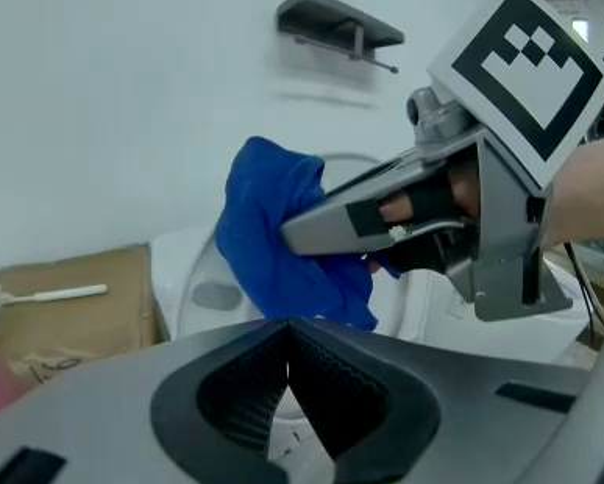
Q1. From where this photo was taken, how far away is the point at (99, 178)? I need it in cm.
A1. 30.1 cm.

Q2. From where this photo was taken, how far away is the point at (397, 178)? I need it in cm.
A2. 10.0 cm.

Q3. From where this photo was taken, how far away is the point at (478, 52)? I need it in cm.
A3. 5.6 cm.

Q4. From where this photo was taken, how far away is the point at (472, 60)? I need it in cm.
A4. 5.8 cm.

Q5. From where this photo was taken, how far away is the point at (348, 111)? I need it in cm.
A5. 51.1 cm.

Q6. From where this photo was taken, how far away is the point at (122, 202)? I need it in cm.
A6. 33.7 cm.

